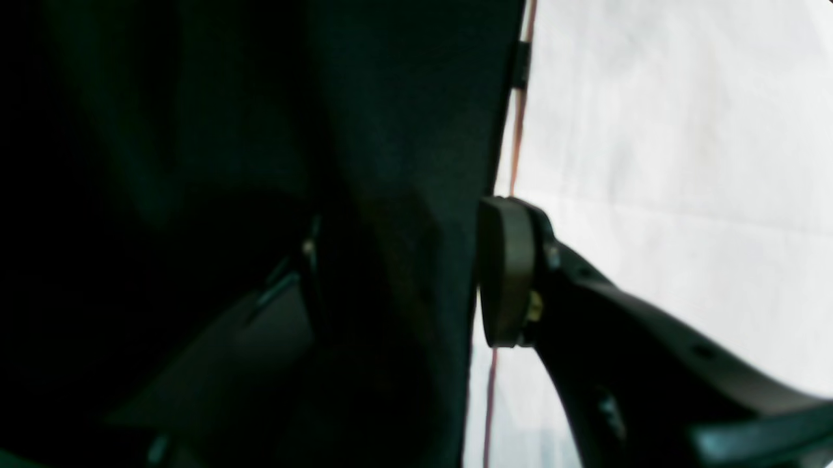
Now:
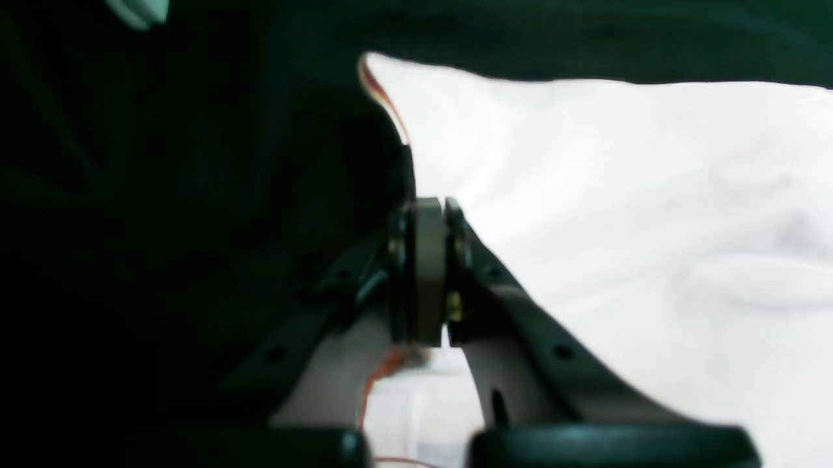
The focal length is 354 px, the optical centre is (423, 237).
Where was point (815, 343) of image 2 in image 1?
out of view
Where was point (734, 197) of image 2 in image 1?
out of view
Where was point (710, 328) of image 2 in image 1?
out of view
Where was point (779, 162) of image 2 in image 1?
out of view
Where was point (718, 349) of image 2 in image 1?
out of view
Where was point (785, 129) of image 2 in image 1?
out of view
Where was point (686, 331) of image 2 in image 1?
out of view
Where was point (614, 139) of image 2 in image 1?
out of view
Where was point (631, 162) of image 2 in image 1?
out of view
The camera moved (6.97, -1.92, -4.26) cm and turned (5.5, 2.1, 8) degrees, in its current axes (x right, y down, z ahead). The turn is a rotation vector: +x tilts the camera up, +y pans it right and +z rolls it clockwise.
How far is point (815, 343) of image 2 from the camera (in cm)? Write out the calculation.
In image 1: out of view, so can't triangulate
Depth by eye ~ 17.4 cm
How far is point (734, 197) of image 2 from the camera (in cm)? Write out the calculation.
In image 1: out of view, so can't triangulate
Depth by eye ~ 18.5 cm
